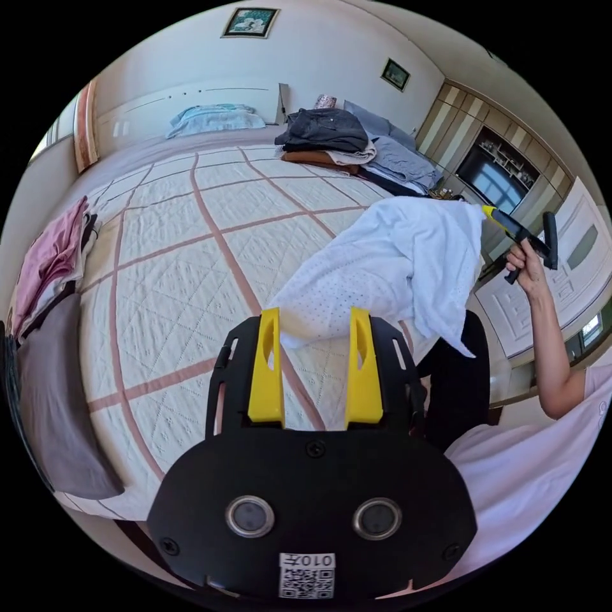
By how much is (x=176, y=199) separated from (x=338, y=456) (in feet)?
1.58

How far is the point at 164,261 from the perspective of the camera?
8.16 inches

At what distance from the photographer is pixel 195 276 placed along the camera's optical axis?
0.21 m

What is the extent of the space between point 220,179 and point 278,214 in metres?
0.24

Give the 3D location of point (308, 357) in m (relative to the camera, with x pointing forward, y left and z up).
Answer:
(0.197, 0.000, -0.051)

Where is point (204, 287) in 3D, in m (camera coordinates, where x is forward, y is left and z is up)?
(0.204, 0.130, 0.031)

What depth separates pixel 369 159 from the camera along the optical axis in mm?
493

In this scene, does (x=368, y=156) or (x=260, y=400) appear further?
(x=368, y=156)

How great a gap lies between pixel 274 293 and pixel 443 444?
1.517ft

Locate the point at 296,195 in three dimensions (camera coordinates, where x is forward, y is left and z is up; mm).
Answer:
(370, 26, 275)

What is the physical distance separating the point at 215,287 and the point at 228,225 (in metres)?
0.13

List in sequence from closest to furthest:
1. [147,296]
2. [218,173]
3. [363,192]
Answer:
1. [147,296]
2. [218,173]
3. [363,192]

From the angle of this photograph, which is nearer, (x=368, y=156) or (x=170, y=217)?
(x=170, y=217)

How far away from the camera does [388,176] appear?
532mm

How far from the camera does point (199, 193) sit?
1.012ft

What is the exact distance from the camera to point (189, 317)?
181 mm

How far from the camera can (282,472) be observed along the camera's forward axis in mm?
40

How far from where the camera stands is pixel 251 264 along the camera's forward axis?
0.24 metres

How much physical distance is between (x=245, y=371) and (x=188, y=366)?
0.13m

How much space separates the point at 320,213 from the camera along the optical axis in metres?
0.35

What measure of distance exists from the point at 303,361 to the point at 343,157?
69.7 cm

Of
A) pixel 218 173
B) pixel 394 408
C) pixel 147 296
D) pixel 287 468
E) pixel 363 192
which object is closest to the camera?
pixel 287 468

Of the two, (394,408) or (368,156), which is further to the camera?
(368,156)
